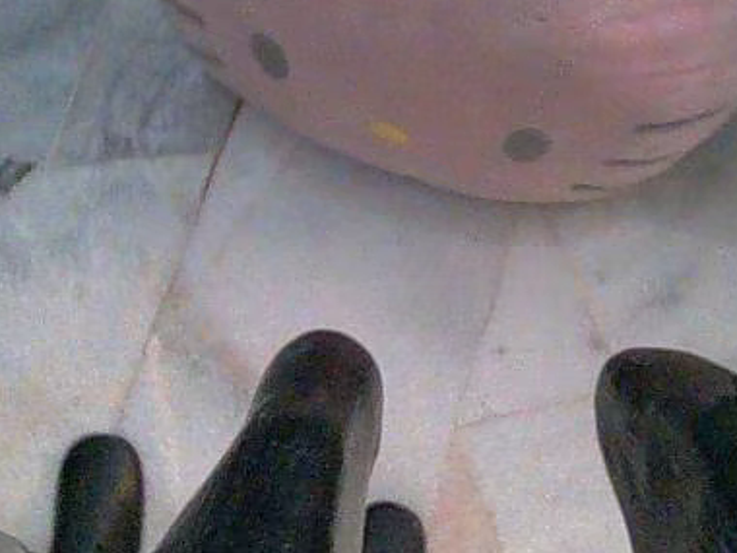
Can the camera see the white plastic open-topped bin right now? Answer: No
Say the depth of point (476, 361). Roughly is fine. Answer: Approximately 63 cm
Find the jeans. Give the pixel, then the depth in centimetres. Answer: Jeans not found
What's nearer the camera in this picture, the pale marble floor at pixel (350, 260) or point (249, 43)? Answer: Point (249, 43)
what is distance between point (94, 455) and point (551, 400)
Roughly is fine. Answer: Approximately 37 cm
